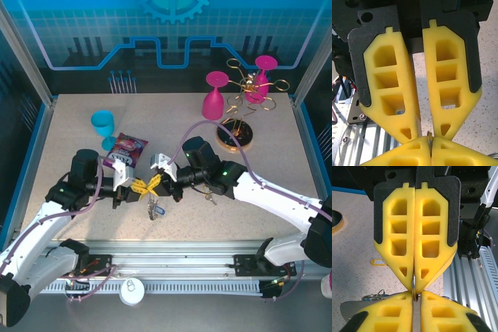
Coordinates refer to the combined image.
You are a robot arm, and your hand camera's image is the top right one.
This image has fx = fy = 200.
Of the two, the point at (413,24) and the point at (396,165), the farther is the point at (413,24).
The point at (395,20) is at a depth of 9.9 cm.
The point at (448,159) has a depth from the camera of 7.1 cm.
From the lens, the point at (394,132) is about 9.7 cm away.
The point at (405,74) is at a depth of 9.6 cm.
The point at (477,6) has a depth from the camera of 12.1 cm.
